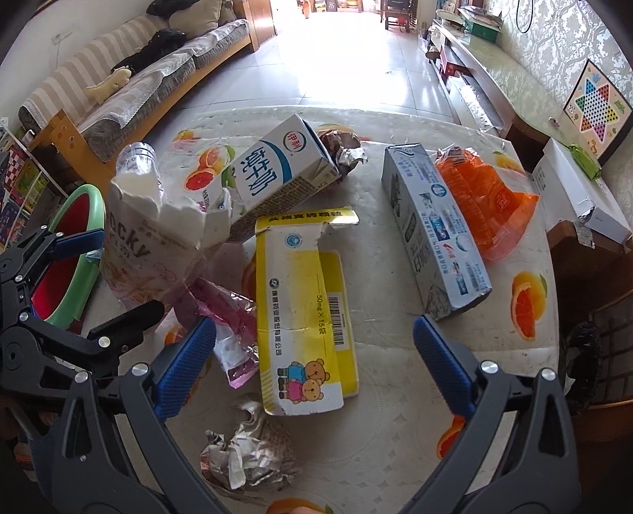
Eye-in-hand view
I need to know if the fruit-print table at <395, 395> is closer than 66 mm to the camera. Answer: no
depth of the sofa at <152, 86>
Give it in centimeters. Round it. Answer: About 81 cm.
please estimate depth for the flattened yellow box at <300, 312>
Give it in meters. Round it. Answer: It's about 0.14 m away.
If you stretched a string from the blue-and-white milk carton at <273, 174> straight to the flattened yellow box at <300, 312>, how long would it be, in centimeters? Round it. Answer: Roughly 10 cm in a straight line.
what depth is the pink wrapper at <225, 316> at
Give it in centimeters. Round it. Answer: 16 cm, roughly.
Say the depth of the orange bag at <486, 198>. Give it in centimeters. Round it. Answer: Looks like 17 cm.
